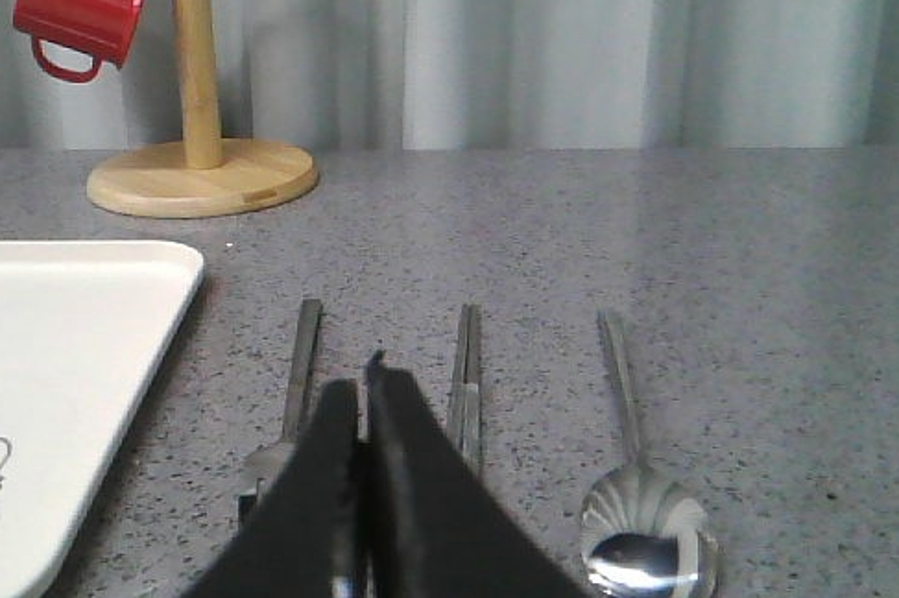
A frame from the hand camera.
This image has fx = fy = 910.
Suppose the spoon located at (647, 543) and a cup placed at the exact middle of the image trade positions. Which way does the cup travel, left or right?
right

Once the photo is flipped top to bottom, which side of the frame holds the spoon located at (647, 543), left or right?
right

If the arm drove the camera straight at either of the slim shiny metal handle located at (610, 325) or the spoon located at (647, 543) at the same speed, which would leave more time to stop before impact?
the slim shiny metal handle

